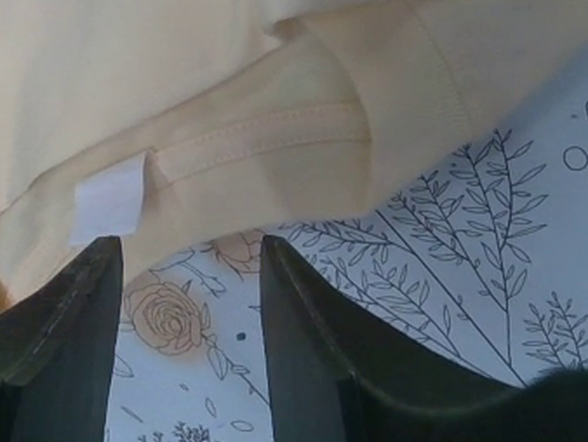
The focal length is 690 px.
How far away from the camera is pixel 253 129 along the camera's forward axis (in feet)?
0.656

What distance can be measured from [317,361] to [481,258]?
0.125 meters

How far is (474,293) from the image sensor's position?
204 mm

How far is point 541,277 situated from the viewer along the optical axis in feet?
0.649

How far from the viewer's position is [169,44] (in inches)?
7.77

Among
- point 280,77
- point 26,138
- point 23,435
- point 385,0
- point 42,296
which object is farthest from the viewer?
point 26,138

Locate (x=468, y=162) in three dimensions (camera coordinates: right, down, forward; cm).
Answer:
(4.6, -1.6, 19.2)

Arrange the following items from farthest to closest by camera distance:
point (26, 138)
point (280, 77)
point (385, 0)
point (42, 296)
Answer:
point (26, 138)
point (280, 77)
point (385, 0)
point (42, 296)

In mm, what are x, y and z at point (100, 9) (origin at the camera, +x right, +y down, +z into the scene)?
(-59, -64, 198)

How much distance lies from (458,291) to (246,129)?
0.249ft

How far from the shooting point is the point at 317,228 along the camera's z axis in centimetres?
20.8

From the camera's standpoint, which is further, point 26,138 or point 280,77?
point 26,138

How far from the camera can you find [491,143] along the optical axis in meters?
0.189

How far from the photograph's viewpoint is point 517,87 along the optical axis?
173 mm

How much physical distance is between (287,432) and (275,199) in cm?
10.6

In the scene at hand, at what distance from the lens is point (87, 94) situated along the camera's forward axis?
208 mm

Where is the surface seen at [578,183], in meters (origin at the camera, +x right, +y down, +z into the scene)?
(0.073, -0.010, 0.188)

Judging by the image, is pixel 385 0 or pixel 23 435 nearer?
pixel 23 435

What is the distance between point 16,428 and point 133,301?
172mm

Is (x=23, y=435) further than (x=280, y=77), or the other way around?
(x=280, y=77)

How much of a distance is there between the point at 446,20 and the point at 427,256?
0.067m

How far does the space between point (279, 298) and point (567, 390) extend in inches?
3.19

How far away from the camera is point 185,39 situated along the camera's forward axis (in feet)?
0.643
